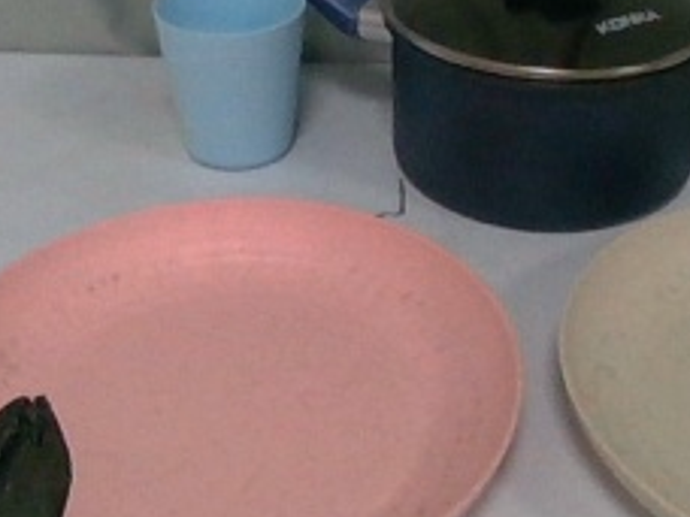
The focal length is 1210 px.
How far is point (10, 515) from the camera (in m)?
0.089
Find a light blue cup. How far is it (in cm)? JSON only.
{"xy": [228, 25], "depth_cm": 63.6}
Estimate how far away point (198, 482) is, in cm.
43.7
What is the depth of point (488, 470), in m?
0.418
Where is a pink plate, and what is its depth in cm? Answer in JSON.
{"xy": [282, 382], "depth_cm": 48.3}
